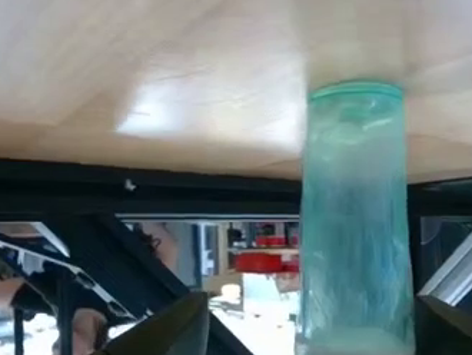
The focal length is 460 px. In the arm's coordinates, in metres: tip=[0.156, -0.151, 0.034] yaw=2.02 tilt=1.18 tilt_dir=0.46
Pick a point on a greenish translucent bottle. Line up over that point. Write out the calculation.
Greenish translucent bottle: at (354, 235)
Spot straight below the gripper: (311, 300)
Gap right in the picture: about 0.009 m
Gap up in the picture: about 0.010 m
Picture right, in the arm's axes = (cos(yaw), sin(yaw)) = (cos(2.02), sin(2.02)) = (-0.434, 0.901)
Picture up, in the arm's axes = (-sin(yaw), cos(yaw)) = (-0.901, -0.434)
Move = gap right * picture right + gap up * picture up = 0.009 * (-0.434, 0.901) + 0.010 * (-0.901, -0.434) = (-0.013, 0.004) m
Goal = tip + move = (0.156, -0.151) + (-0.013, 0.004) = (0.143, -0.147) m
Length of the move = sqrt((-0.013)^2 + 0.004^2) = 0.014 m
Lined up before moving (within 0.02 m)? 0.014 < 0.02, so yes
